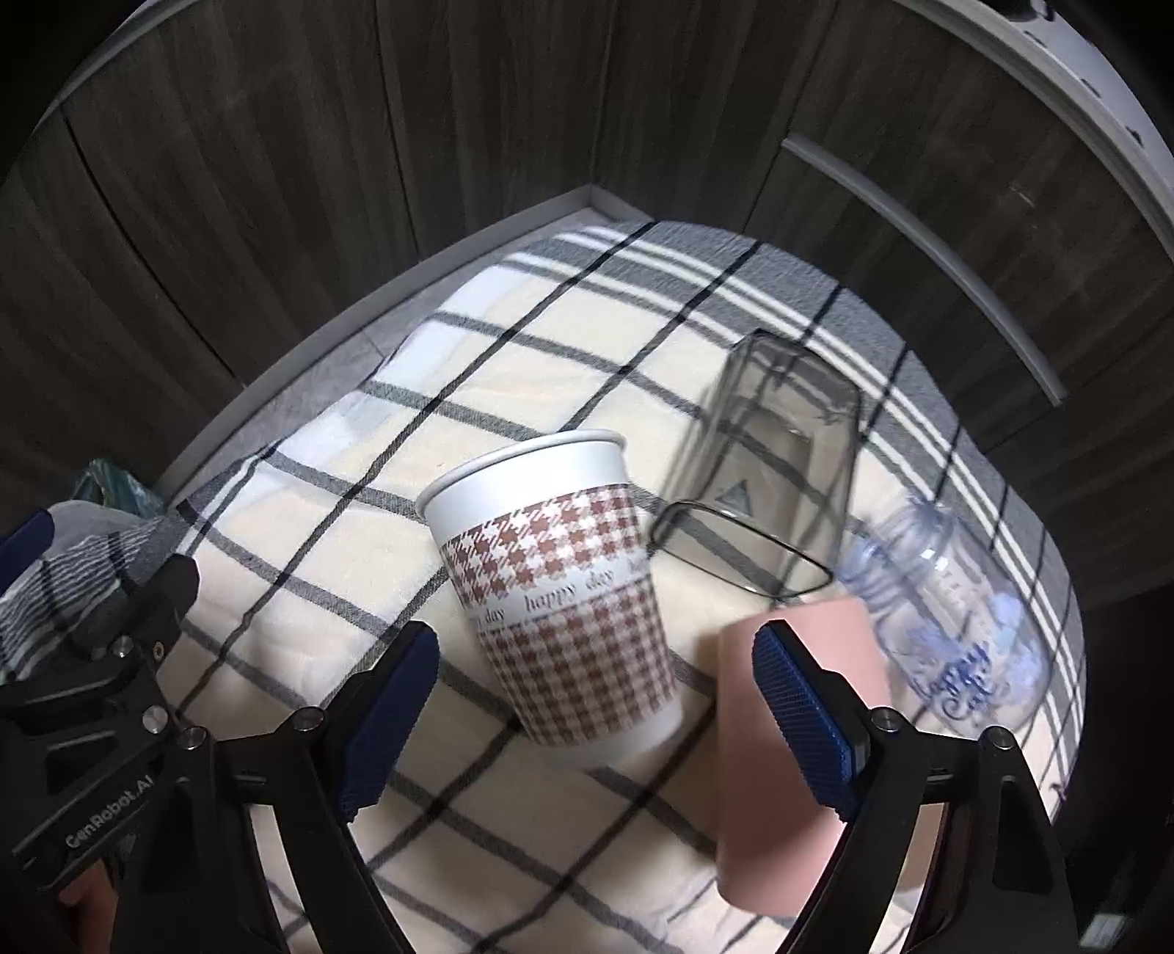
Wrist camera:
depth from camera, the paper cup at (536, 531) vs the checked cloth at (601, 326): closer
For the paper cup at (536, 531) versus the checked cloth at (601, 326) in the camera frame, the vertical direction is down.
